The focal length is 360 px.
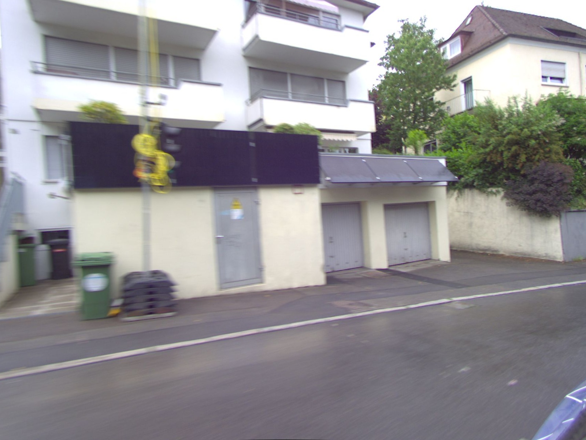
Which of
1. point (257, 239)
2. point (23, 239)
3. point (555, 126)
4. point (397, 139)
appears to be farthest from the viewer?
point (397, 139)

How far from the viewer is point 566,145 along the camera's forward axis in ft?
48.1

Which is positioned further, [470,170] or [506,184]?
[470,170]

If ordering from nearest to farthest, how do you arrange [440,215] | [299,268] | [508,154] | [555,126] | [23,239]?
[299,268] < [23,239] < [440,215] < [508,154] < [555,126]

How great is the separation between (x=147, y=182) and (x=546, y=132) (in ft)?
46.2

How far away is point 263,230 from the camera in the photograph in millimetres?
8095

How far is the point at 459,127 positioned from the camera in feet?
58.6

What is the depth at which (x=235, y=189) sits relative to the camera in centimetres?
783

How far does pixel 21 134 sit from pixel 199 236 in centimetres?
672

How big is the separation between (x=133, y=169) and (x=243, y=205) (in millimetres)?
2348

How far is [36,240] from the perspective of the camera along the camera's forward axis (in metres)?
10.1

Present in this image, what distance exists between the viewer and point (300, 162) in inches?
334

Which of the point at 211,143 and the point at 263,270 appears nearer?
the point at 211,143

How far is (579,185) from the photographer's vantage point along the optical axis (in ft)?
46.0

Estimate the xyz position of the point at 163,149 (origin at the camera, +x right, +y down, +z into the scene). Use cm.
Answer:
(-223, -116, 620)

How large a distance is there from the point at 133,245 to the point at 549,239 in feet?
45.5

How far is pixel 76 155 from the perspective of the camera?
6.29 m

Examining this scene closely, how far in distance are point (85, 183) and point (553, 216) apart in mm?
14662

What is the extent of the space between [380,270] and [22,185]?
33.5 feet

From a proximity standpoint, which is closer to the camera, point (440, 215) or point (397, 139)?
point (440, 215)

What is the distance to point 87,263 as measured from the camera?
5.65 meters

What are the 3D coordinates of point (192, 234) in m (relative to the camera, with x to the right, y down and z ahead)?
(-2.04, 0.29, 7.32)

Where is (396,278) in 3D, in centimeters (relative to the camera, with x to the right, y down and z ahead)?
(277, 151, 981)
